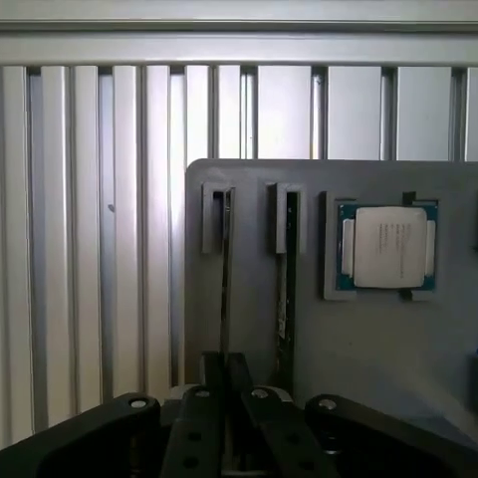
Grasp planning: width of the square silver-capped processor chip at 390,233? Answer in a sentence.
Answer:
I'd put it at 3.8 cm.
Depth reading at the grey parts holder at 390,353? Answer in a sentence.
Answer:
The depth is 21.9 cm.
